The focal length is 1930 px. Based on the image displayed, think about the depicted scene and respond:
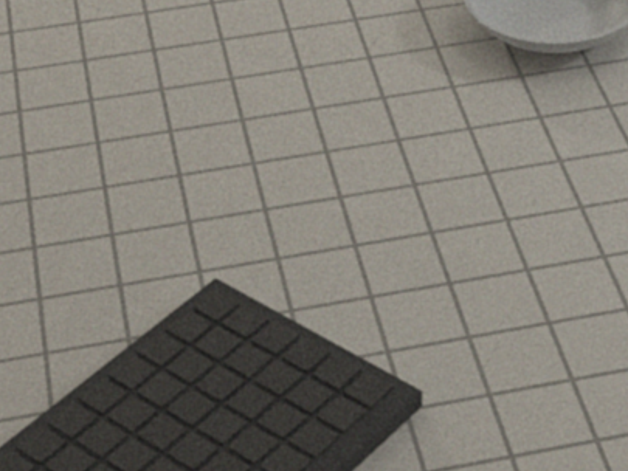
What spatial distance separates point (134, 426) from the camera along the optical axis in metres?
0.873

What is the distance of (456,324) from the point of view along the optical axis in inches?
36.79

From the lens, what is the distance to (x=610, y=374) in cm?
90.2

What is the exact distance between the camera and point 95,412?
34.88 inches

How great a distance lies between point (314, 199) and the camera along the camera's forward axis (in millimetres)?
1014

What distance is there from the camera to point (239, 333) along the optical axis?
91.6 cm

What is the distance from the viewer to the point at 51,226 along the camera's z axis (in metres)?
1.010

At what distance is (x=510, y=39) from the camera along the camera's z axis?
107.7 cm
